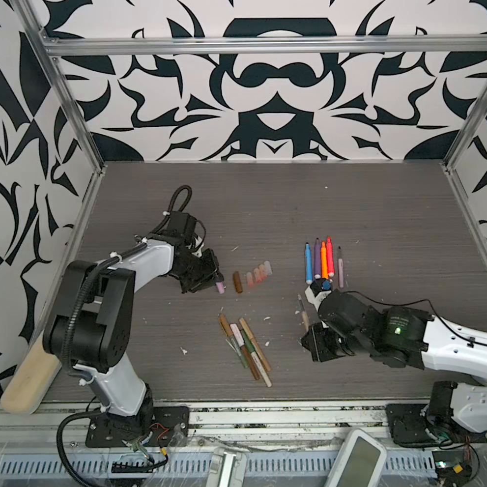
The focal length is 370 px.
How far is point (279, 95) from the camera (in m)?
1.094
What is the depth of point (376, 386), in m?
0.804
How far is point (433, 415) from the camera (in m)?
0.660
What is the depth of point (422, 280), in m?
0.990
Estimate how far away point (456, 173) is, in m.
1.269
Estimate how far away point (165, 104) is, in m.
1.111
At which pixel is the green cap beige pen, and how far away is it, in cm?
(257, 359), 83.0 cm
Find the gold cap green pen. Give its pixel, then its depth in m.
(224, 324), 0.884 m
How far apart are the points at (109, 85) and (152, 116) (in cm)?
14.6
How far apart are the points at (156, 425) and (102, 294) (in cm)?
41.4
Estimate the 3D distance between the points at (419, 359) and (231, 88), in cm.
82.7
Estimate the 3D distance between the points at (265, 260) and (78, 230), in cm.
58.2
